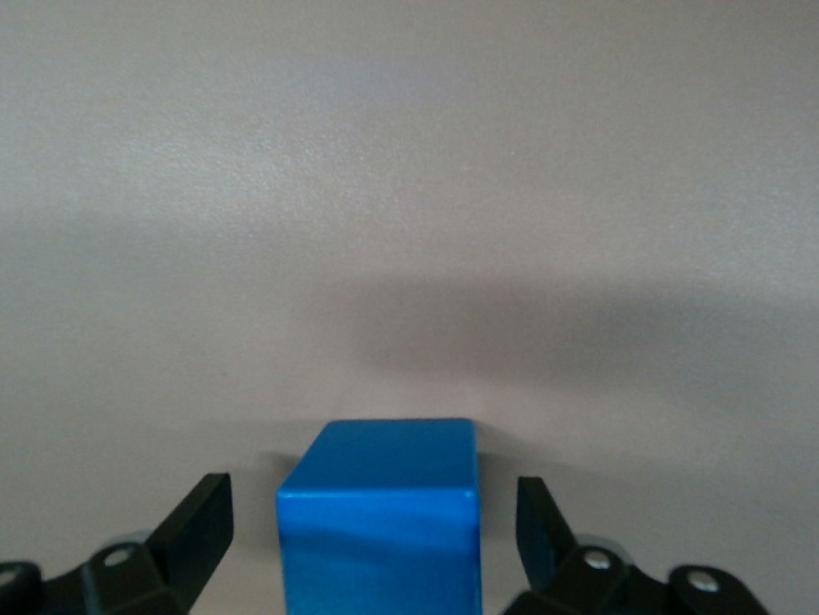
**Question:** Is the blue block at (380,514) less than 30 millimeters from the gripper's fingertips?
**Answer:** no

